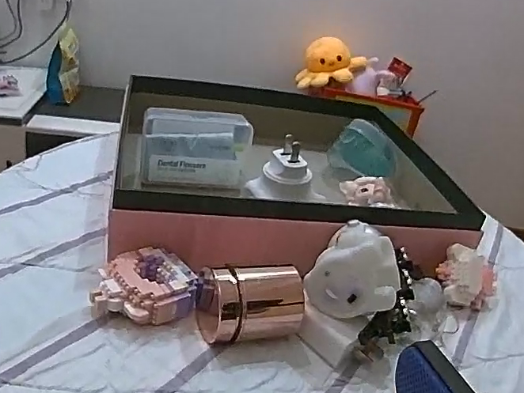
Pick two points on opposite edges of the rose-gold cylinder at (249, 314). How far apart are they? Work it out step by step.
Actual size: about 4.2 cm
Edge pixels: (249, 266), (249, 341)
Size in the image = 341 - 266 = 75 px
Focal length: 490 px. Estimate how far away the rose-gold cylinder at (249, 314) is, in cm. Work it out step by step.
Distance = focal length * actual size / size in the image = 490 * 4.2 / 75 = 27.4 cm
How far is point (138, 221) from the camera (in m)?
0.303
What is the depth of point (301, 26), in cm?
143.3
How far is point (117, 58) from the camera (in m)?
1.499
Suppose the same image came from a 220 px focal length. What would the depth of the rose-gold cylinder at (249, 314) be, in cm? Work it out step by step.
Distance = focal length * actual size / size in the image = 220 * 4.2 / 75 = 12.3 cm
